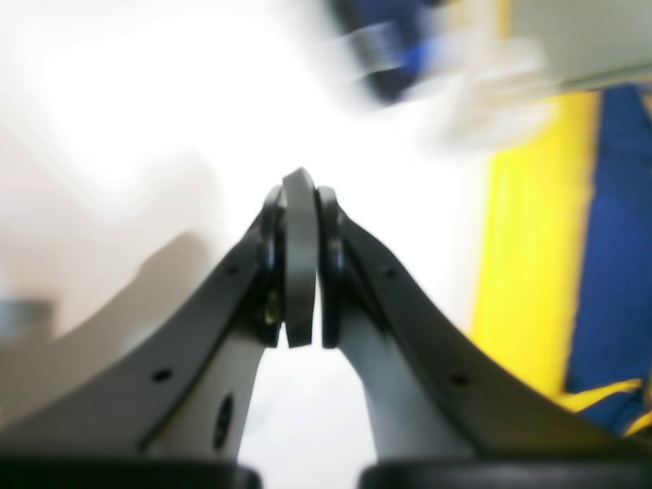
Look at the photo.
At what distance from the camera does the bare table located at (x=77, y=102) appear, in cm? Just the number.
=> 14.7
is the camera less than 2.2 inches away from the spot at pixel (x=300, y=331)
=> No
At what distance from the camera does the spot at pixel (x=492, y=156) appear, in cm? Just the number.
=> 38.3
